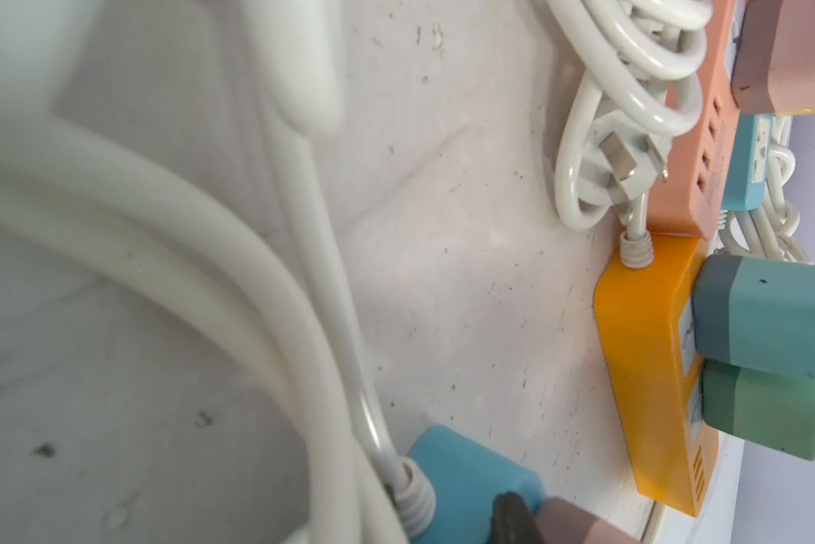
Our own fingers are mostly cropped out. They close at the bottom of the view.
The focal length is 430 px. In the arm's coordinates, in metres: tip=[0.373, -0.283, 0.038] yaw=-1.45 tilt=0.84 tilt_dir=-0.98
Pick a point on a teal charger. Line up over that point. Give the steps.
Teal charger: at (763, 305)
Where the gripper would land: (448, 517)
Error right in the image ≈ 0.142 m
Error up in the image ≈ 0.029 m
Image right, in the arm's axes = (cos(yaw), sin(yaw)) = (cos(-1.45), sin(-1.45)) = (0.121, -0.993)
Image up, in the arm's axes = (-sin(yaw), cos(yaw)) = (0.993, 0.121)
Move = error right · image right + error up · image up = 0.142 · (0.121, -0.993) + 0.029 · (0.993, 0.121) = (0.046, -0.137) m
New position = tip + move = (0.373, -0.283) + (0.046, -0.137) = (0.419, -0.420) m
Distance to move = √(0.046² + (-0.137)²) = 0.145 m
Lined up before the move (within 0.02 m)? 0.145 ≥ 0.02, so no
